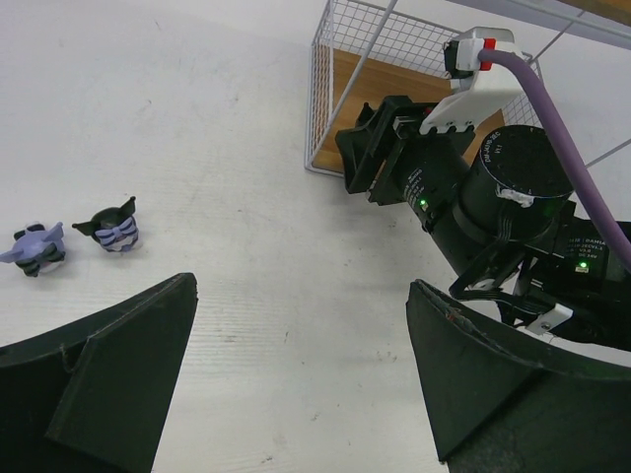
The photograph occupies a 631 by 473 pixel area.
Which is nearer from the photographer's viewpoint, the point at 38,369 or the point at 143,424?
the point at 38,369

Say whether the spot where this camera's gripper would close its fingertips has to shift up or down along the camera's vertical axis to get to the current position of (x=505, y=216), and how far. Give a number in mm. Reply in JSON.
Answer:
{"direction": "up", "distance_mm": 31}

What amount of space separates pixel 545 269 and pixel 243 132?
327 millimetres

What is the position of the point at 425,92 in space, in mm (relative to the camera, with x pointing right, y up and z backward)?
(154, 205, -532)

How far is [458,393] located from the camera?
0.314ft

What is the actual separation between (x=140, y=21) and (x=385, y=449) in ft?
1.744

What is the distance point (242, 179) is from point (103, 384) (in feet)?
1.125

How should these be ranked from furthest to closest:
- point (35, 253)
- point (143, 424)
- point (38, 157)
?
point (38, 157) > point (35, 253) > point (143, 424)

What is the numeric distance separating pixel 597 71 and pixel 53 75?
2.851 feet

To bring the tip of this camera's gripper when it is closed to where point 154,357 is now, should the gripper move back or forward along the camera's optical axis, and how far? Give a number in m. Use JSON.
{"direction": "back", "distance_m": 0.037}

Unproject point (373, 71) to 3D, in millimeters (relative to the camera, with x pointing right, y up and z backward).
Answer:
(80, 227, -516)

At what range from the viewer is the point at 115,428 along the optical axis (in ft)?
0.301

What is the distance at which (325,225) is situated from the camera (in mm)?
424

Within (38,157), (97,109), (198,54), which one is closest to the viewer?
(38,157)

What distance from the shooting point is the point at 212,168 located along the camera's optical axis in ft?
1.337

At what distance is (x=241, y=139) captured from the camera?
43.1cm

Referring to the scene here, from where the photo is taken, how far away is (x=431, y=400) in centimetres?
11.8

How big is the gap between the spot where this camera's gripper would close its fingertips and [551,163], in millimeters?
168

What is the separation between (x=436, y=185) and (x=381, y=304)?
0.164m

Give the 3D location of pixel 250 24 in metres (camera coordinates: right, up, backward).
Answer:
(-0.081, 0.279, -0.495)

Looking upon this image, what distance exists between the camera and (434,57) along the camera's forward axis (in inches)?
22.09

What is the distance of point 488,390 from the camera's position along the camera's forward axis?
79 mm

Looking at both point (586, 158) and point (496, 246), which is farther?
point (586, 158)

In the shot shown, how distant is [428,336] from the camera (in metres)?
0.121

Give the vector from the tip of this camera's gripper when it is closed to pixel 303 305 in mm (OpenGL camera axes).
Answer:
(-5, -47, -235)

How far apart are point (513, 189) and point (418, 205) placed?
9.5cm

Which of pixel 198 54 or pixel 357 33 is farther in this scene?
pixel 357 33
